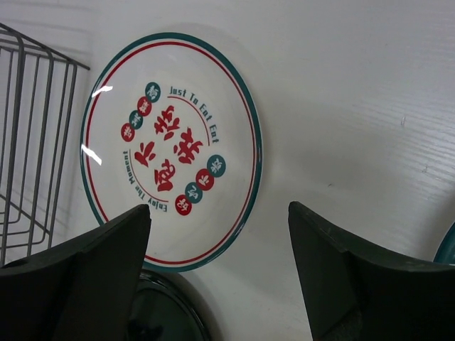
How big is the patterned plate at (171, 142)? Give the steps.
Physical size ≈ 21.1 cm
Edges: (171, 33), (171, 270)
Size in the image = 270 - 33 = 237 px
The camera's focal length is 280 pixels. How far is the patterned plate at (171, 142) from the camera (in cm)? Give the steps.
Depth = focal length * physical size / size in the image = 280 * 21.1 / 237 = 24.9 cm
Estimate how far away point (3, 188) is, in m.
0.416
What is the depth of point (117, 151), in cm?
28.8
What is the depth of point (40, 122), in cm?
35.7
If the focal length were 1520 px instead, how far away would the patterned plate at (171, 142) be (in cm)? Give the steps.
Depth = focal length * physical size / size in the image = 1520 * 21.1 / 237 = 135.3 cm
